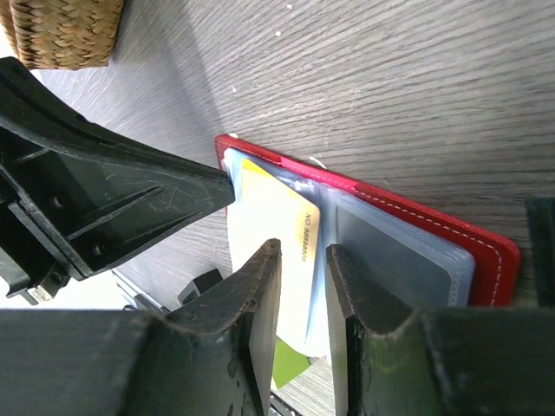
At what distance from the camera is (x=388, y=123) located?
11.5cm

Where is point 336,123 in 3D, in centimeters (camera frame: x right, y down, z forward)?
(2.2, -3.0, 13.3)

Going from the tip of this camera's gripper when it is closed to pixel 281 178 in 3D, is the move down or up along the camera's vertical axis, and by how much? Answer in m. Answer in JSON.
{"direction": "up", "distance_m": 0.030}

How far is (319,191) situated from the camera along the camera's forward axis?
14.7cm

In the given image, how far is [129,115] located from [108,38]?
0.239ft

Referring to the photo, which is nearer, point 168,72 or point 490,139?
point 490,139

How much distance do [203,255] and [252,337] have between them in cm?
22.9

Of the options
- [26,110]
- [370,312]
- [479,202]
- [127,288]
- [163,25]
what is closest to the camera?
[370,312]

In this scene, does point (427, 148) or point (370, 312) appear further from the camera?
point (427, 148)

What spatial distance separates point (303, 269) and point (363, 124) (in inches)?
2.74

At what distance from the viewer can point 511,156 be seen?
0.288ft

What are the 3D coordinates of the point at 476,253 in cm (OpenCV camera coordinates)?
(5.6, 1.3, 10.1)

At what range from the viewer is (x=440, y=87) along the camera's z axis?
0.319 ft

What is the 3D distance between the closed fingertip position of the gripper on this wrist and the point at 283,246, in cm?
2.2

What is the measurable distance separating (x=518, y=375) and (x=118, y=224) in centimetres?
19.3

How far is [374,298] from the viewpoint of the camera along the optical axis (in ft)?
0.29

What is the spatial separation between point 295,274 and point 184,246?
0.19m

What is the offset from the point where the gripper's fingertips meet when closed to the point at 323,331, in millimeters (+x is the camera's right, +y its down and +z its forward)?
(12, 40, 22)

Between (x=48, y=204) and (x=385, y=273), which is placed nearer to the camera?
(x=385, y=273)

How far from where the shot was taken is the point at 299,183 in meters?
0.15

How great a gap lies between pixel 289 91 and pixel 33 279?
0.453 ft

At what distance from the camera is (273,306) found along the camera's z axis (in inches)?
4.94

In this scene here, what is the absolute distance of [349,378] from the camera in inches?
2.85

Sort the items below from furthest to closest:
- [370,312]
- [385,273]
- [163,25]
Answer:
[163,25]
[385,273]
[370,312]

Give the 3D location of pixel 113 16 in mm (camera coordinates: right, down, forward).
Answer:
(-104, -123, 248)

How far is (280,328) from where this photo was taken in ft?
0.62

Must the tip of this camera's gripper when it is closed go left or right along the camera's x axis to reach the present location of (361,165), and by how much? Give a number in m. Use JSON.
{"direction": "right", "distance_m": 0.020}
